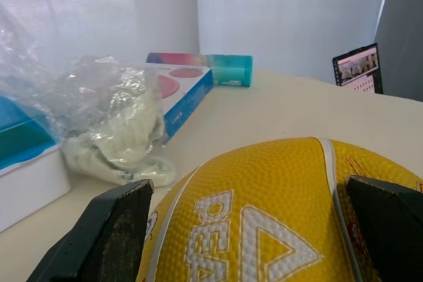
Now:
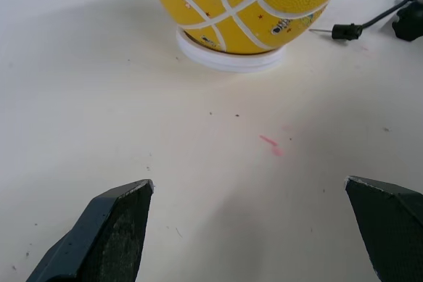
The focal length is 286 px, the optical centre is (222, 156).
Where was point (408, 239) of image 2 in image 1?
on the gripper
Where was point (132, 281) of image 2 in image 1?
on the gripper
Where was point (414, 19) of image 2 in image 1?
out of view
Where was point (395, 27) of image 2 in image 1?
out of view
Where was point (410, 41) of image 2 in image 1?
out of view
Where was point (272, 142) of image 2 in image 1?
out of view
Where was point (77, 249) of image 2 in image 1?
on the gripper
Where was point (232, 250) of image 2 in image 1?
out of view
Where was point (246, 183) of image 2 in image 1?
out of view
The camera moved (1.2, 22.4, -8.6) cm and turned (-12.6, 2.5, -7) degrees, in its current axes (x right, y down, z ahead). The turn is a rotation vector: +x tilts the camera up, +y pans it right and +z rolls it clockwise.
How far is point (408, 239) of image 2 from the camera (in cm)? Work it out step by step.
In image 1: it moves with the camera, so can't triangulate
Depth ≈ 7.0 cm
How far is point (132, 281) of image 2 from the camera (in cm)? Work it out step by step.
In image 1: it moves with the camera, so can't triangulate
Depth ≈ 8.1 cm
